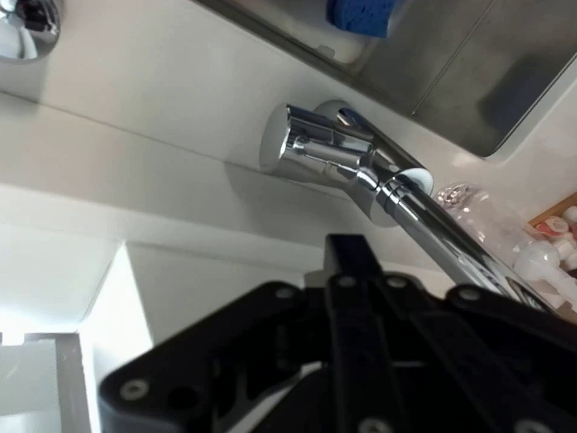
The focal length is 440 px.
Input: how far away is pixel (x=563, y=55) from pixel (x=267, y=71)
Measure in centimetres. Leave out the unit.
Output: 39.6
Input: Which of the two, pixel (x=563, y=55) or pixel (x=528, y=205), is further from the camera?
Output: pixel (x=528, y=205)
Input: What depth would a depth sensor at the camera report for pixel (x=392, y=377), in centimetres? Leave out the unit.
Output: 8.3
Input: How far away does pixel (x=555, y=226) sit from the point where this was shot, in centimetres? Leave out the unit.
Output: 66.6
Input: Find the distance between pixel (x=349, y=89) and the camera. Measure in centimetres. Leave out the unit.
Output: 37.8
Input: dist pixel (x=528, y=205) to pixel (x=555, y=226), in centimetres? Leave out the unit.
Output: 6.0
